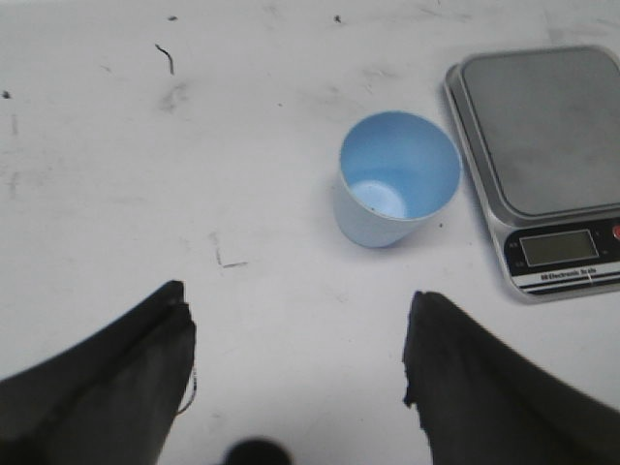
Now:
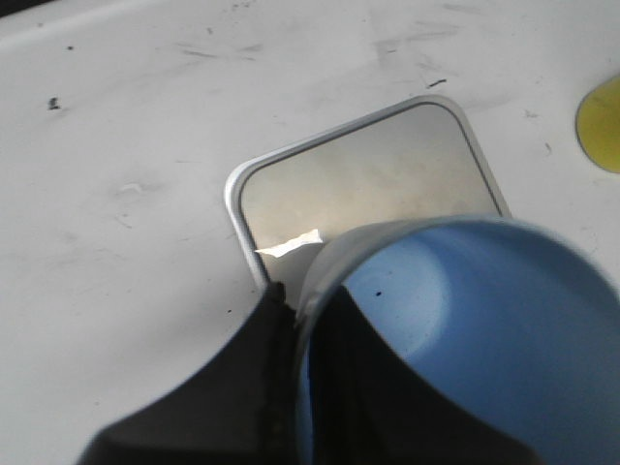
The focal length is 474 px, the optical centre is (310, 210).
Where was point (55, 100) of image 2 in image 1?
[338, 19]
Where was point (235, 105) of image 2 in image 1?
[450, 44]
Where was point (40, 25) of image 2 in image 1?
out of view
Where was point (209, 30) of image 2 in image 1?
[438, 2]
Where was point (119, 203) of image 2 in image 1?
[367, 81]
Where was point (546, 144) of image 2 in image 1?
out of view
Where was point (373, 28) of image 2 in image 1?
[547, 21]
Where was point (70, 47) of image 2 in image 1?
out of view
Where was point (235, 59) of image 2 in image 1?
[453, 20]
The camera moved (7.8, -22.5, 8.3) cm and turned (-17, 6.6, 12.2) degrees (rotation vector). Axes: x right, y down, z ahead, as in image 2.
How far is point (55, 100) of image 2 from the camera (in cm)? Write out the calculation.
In image 1: (338, 19)
Lens distortion: small
With the camera's turn undone = (338, 19) rotated by (17, -6.6, -12.2) degrees = (217, -169)
Parallax in y = -169 - 100 = -269 px
Pixels from centre = -169 - 210 = -379 px
Depth = (focal length * move down - pixels from centre * move ahead) / parallax = (474 * (-22.5) - (-379) * 8.3) / (-269) = (-10665 - (-3145.7)) / (-269) = -7519.3 / (-269) = 28.0 cm
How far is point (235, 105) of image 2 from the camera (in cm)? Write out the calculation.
In image 1: (450, 44)
Lens distortion: small
With the camera's turn undone = (450, 44) rotated by (17, -6.6, -12.2) degrees = (352, -156)
Parallax in y = -156 - 105 = -261 px
Pixels from centre = -156 - 210 = -366 px
Depth = (focal length * move down - pixels from centre * move ahead) / parallax = (474 * (-22.5) - (-366) * 8.3) / (-261) = (-10665 - (-3037.8)) / (-261) = -7627.2 / (-261) = 29.2 cm
